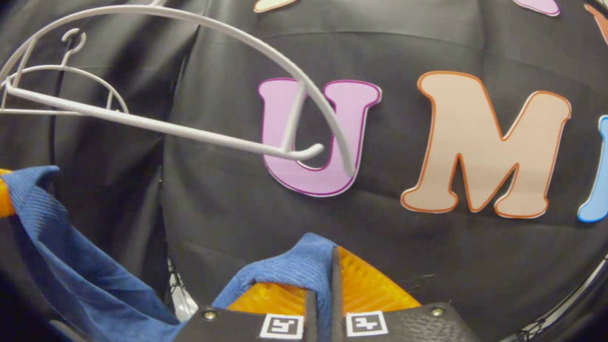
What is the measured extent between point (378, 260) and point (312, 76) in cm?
49.6

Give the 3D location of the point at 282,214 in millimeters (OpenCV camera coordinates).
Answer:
(-54, 123, 580)

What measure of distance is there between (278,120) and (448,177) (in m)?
0.41

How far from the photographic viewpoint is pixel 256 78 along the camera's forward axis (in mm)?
568

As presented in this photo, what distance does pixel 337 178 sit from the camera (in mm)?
510

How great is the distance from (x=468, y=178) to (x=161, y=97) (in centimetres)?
86.8

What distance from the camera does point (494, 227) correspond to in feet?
1.16

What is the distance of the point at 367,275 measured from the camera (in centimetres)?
10.4

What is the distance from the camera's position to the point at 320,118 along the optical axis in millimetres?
504

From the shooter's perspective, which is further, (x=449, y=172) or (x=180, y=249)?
(x=180, y=249)

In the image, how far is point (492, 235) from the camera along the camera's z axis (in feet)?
1.17

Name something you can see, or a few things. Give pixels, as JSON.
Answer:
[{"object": "garment", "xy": [77, 279]}, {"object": "bare hanger", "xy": [172, 79]}]

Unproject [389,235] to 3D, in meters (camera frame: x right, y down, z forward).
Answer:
(0.181, 0.161, 0.465)

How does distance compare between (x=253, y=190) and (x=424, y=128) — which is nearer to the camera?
(x=424, y=128)

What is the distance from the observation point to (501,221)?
345 mm

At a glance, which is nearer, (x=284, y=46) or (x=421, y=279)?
(x=421, y=279)

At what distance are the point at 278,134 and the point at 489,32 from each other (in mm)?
577

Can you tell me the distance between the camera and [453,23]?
0.32 metres
